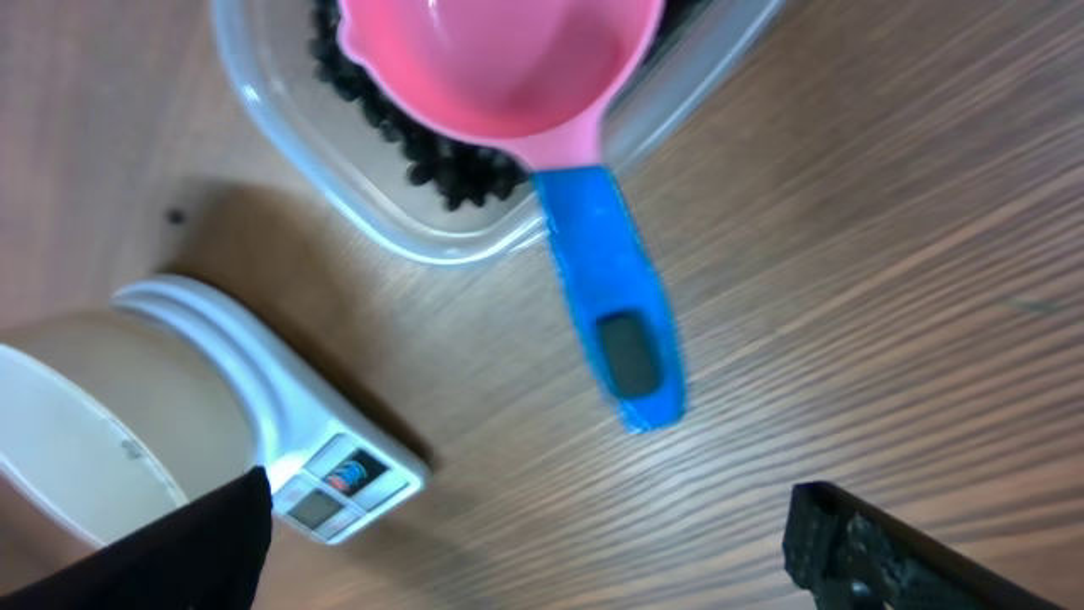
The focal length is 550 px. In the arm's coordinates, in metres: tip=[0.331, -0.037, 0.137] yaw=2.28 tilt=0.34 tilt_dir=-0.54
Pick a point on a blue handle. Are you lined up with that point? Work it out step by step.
Blue handle: at (615, 295)
Spot straight below the gripper: (606, 337)
Gap right in the image ≈ 0.000 m
Gap up in the image ≈ 0.011 m
Image right, in the arm's axes = (cos(yaw), sin(yaw)) = (cos(2.28), sin(2.28)) = (-0.651, 0.759)
Image up, in the arm's axes = (-sin(yaw), cos(yaw)) = (-0.759, -0.651)
Move = gap right × image right + gap up × image up = 0.000 × (-0.651, 0.759) + 0.011 × (-0.759, -0.651) = (-0.008, -0.007) m
Goal = tip + move = (0.331, -0.037) + (-0.008, -0.007) = (0.323, -0.044) m
Distance to move = √((-0.008)² + (-0.007)²) = 0.011 m
Lined up (within 0.02 m)? 0.011 < 0.02, so yes
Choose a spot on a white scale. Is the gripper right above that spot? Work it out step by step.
White scale: at (344, 473)
Spot straight below the gripper: (606, 337)
Gap right in the image ≈ -0.179 m
Gap up in the image ≈ -0.198 m
Image right, in the arm's axes = (cos(yaw), sin(yaw)) = (cos(2.28), sin(2.28)) = (-0.651, 0.759)
Image up, in the arm's axes = (-sin(yaw), cos(yaw)) = (-0.759, -0.651)
Move = gap right × image right + gap up × image up = -0.179 × (-0.651, 0.759) + (-0.198) × (-0.759, -0.651) = (0.267, -0.007) m
Goal = tip + move = (0.331, -0.037) + (0.267, -0.007) = (0.598, -0.044) m
Distance to move = √(0.267² + (-0.007)²) = 0.267 m
Lined up (within 0.02 m)? 0.267 ≥ 0.02, so no
